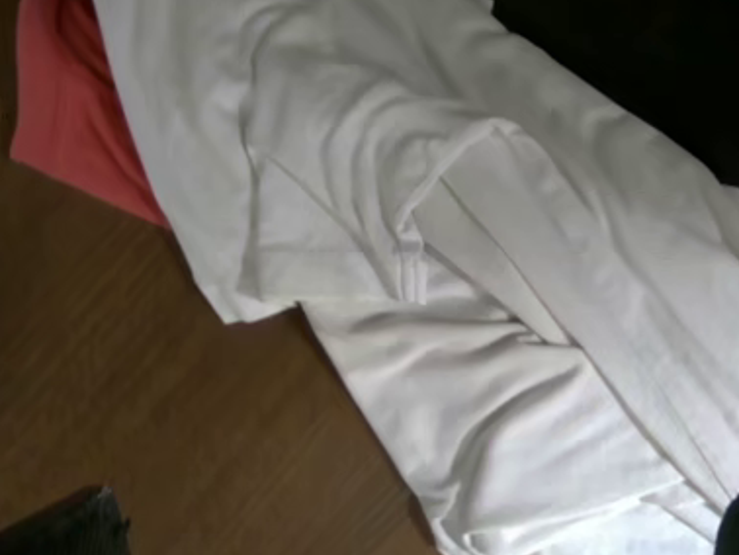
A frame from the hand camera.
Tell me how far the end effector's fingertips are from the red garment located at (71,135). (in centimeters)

27.0

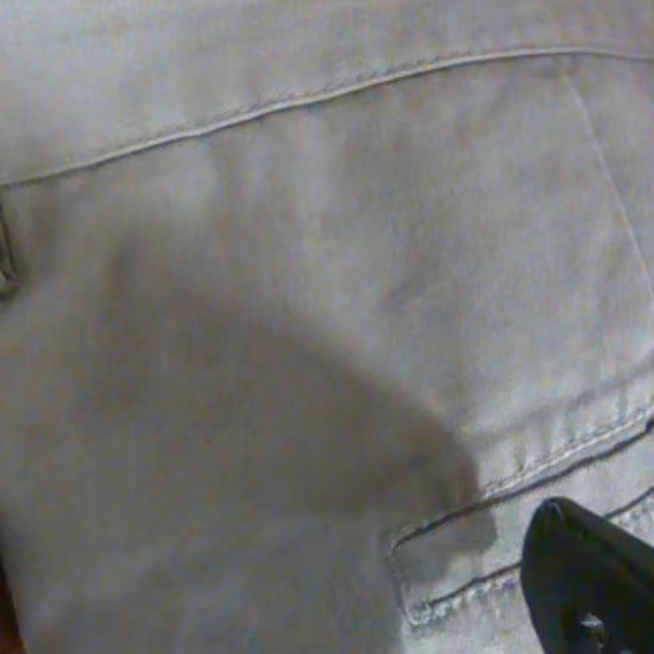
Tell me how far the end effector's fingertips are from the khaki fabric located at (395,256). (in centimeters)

5.7

